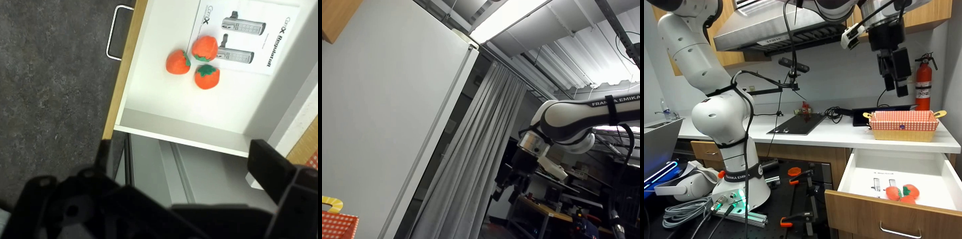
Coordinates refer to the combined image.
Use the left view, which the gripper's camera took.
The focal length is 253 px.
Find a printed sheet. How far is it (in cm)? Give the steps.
Position in the image: (270, 35)
Edges: (193, 26), (285, 41)
Size in the image = sqrt((285 - 193)^2 + (41 - 26)^2) = 93 px
Actual size: about 21.0 cm
Distance = focal length * actual size / size in the image = 253 * 21.0 / 93 = 57.1 cm
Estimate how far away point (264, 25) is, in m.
0.545
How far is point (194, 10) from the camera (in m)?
0.531
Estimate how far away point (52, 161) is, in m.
1.645
